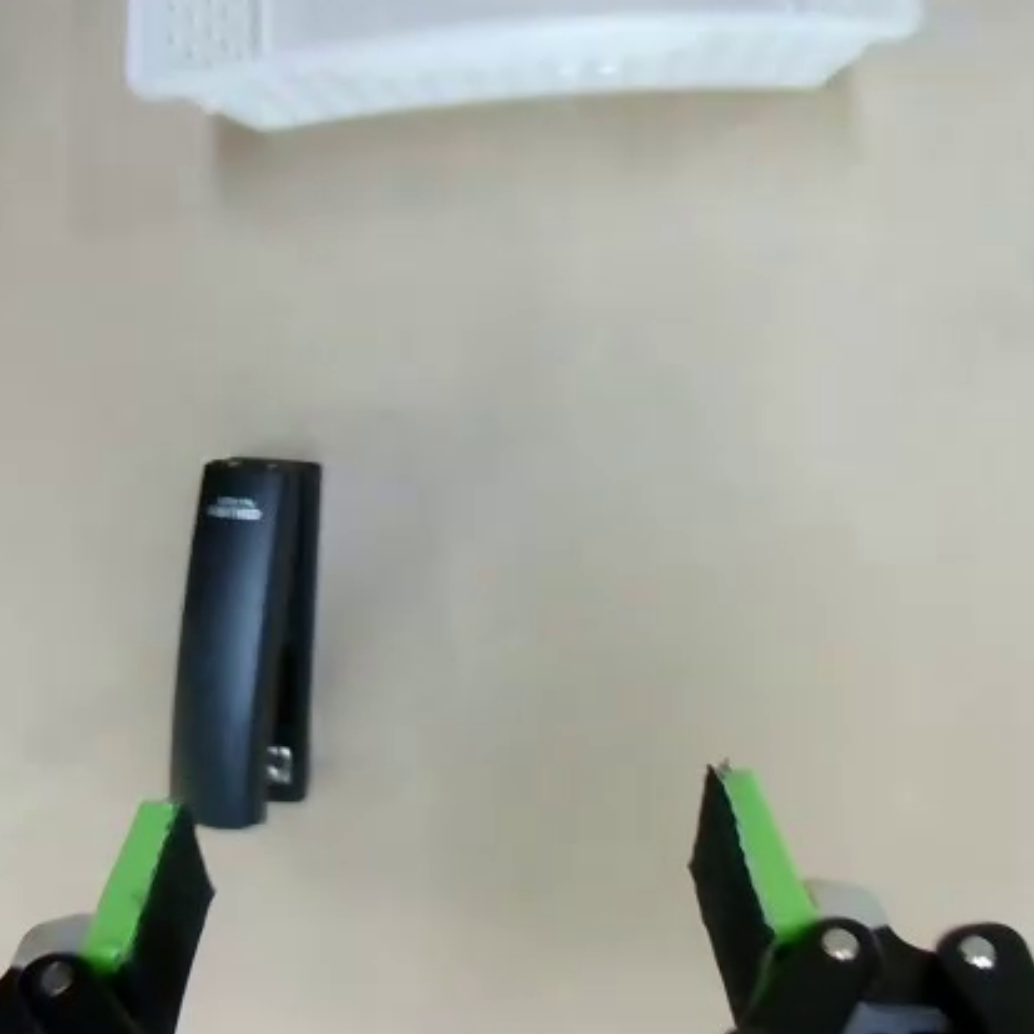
What's the 3D distance the basket @ (x=328, y=63) to the stapler @ (x=248, y=635)?
Options: 77.8 cm | 35.9 cm | 7.6 cm | 16.5 cm
16.5 cm
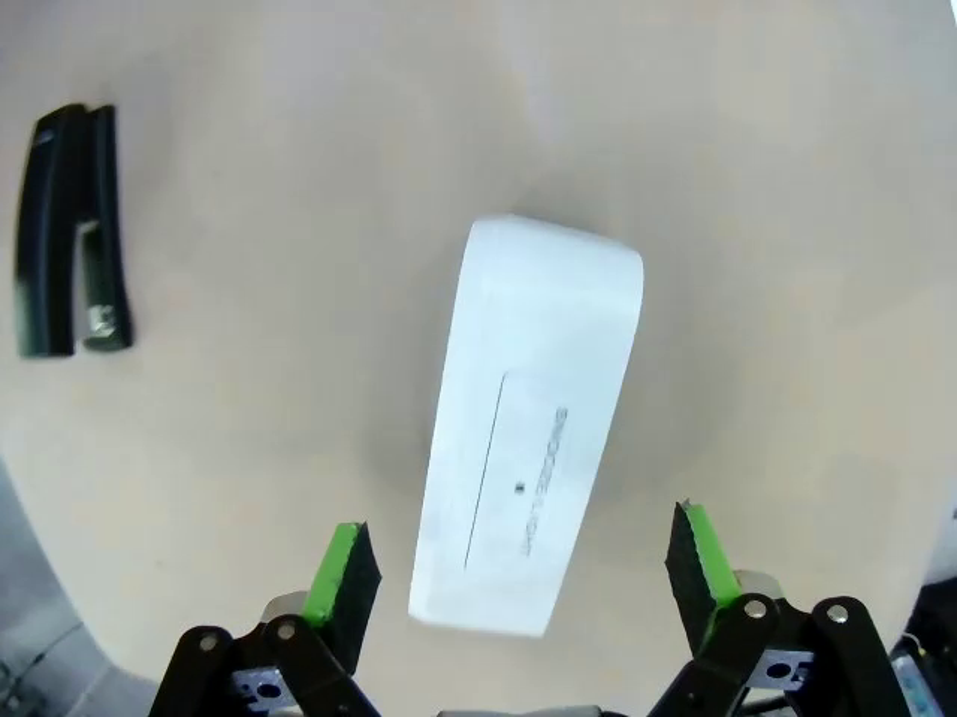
What's the 3D distance the small white box @ (x=530, y=426) to the bench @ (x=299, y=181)?
Options: 35.8 cm | 14.0 cm | 22.4 cm | 57.3 cm
14.0 cm
